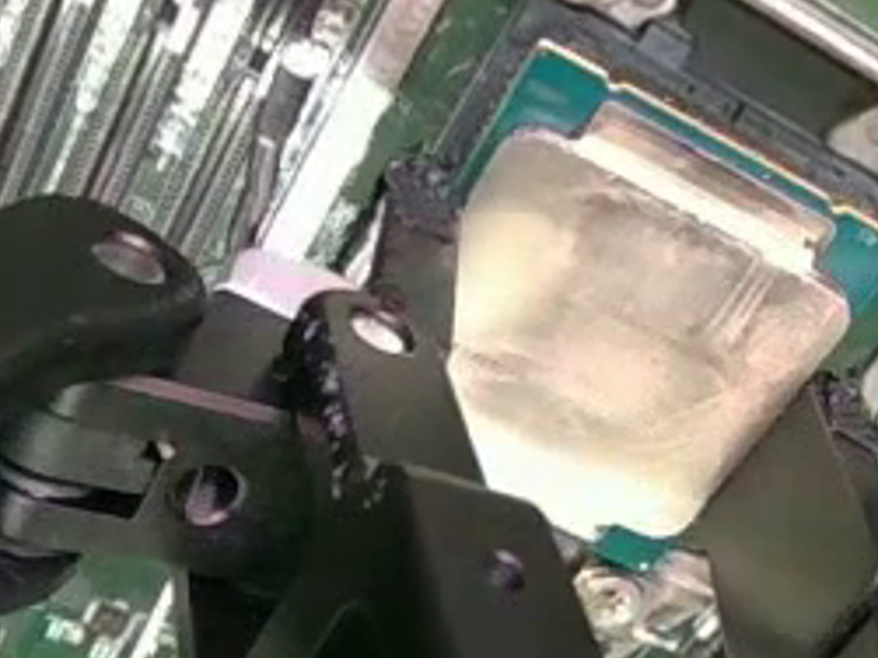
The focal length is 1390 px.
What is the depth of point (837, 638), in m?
0.127
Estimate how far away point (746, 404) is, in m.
0.151
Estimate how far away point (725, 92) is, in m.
0.148
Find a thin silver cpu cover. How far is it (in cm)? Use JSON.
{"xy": [645, 306], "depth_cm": 14.4}
